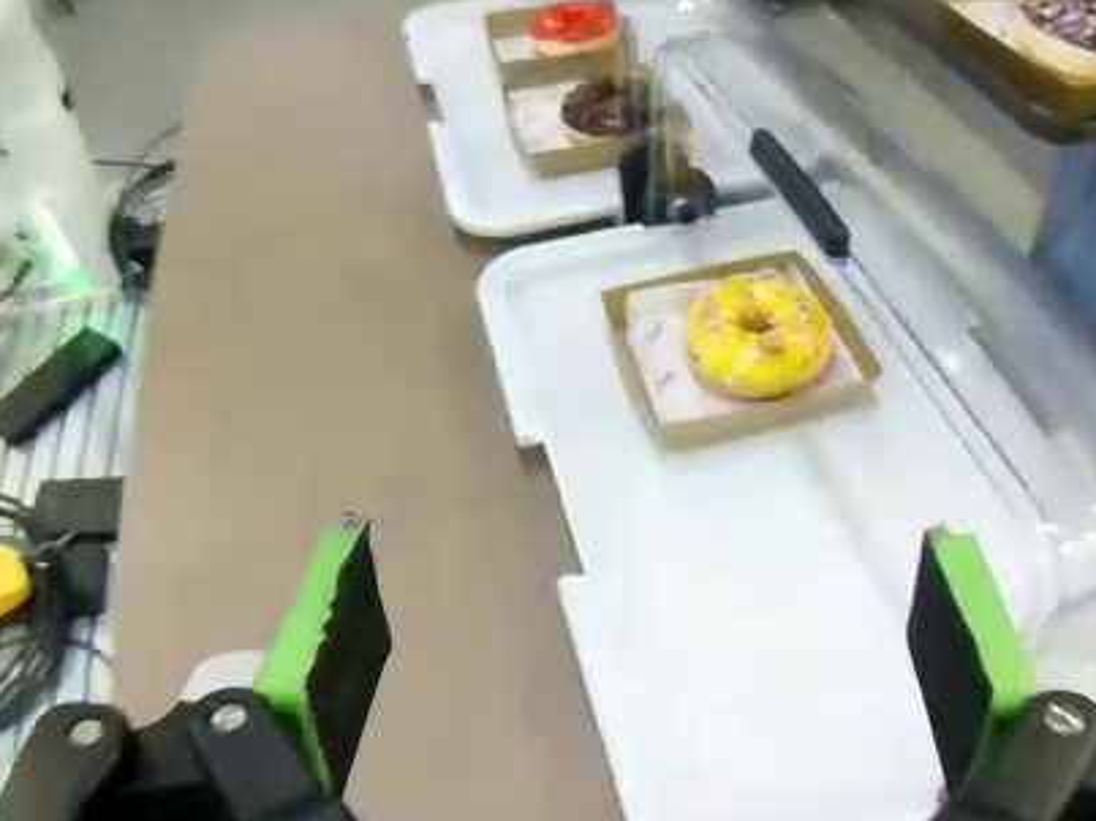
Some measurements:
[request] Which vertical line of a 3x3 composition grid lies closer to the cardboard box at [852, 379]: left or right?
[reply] right
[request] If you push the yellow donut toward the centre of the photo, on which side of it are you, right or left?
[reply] right
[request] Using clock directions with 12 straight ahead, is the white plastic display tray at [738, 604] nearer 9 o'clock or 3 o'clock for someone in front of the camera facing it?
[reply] 9 o'clock
